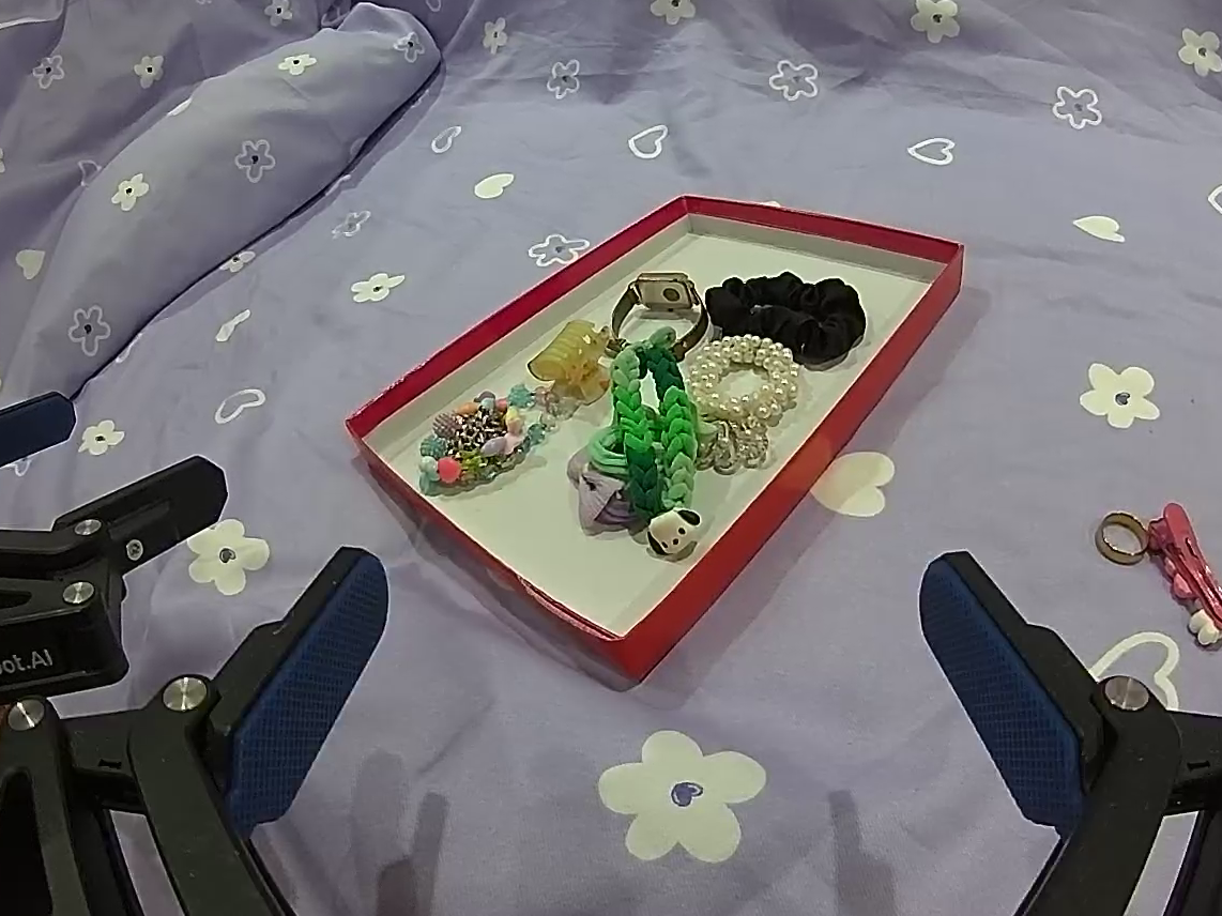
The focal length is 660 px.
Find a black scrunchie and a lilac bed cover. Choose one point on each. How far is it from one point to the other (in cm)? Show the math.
Black scrunchie: pixel (815, 320), depth ~ 31.9 cm
Lilac bed cover: pixel (964, 59), depth ~ 46.3 cm
Gap in the image plane ~ 29.6 cm
Depth gap = 46.3 - 31.9 = 14.4 cm
Straight-line distance = sqrt(gap in the image plane**2 + depth gap**2) = sqrt(29.6**2 + 14.4**2) = 32.9 cm
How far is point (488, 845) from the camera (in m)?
0.143
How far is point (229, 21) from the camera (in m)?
0.668
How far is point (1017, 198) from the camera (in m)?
0.385
